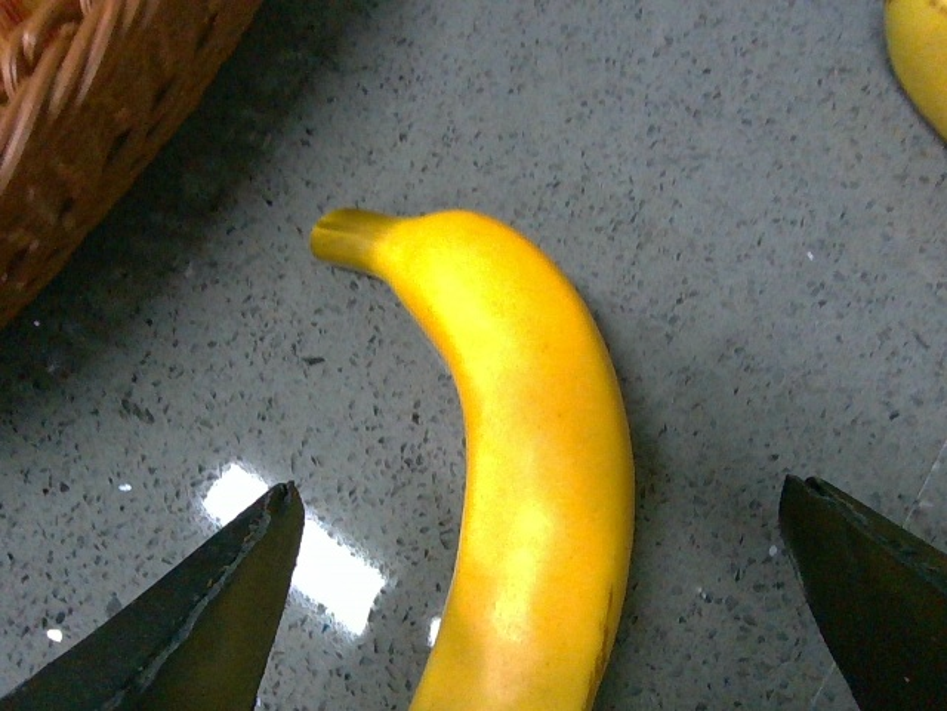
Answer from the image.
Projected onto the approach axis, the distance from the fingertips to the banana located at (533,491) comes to 1.2 centimeters.
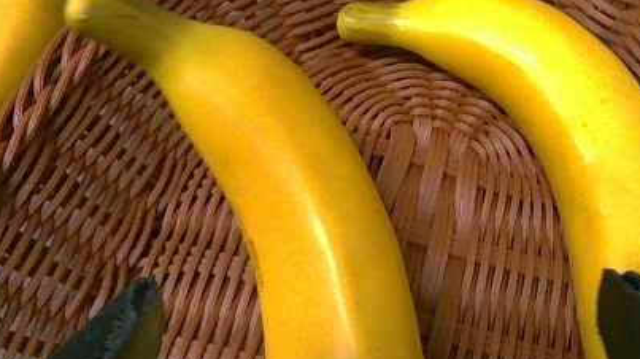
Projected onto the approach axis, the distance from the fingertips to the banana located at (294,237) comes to 4.9 centimeters.
